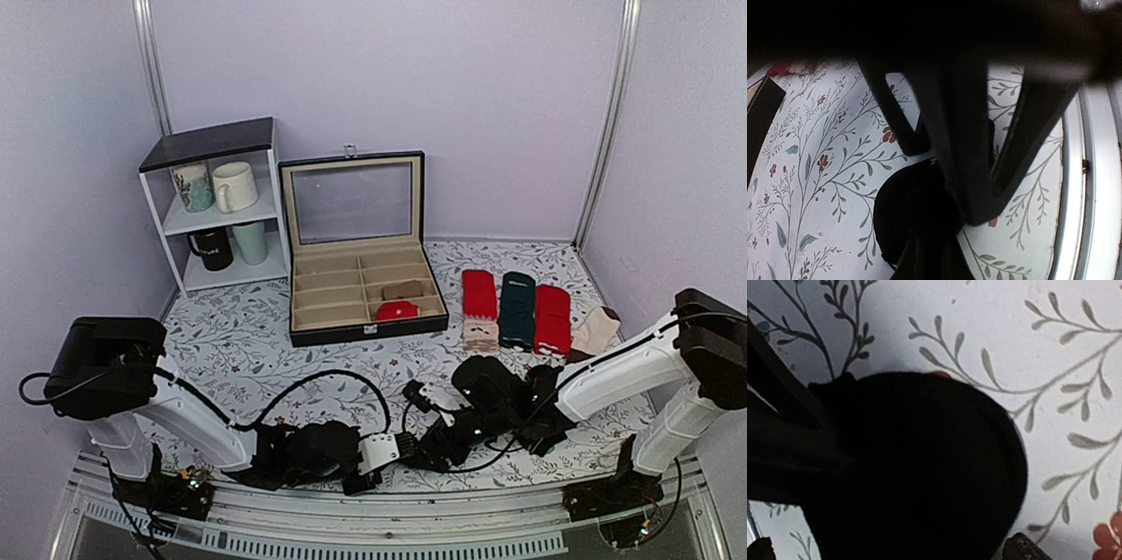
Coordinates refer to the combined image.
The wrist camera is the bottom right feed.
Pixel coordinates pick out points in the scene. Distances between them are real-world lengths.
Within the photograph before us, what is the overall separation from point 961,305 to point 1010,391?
34 millimetres

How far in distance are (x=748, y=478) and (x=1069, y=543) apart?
9.6 cm

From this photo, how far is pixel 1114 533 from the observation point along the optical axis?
9.5cm

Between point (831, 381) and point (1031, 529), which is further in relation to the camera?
point (831, 381)

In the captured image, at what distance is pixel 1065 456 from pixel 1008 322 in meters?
0.045

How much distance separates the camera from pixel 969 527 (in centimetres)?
10.5

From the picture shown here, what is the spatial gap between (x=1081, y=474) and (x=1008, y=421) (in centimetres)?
2.8

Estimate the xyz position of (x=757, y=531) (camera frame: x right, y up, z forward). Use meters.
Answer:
(-0.076, -0.052, 0.141)

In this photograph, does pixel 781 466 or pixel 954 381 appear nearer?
pixel 781 466

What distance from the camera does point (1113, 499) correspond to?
9.6 centimetres

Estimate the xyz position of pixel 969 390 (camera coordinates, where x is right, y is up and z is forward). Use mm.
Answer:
(11, 9, 113)

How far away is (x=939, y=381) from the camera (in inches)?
4.51

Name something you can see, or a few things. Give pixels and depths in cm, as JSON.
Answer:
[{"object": "black sock", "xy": [925, 470], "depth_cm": 10.8}]

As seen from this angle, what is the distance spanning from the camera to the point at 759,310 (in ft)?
0.495

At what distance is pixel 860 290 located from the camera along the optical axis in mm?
131

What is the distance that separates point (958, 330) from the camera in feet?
0.381

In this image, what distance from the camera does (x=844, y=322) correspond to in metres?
0.132
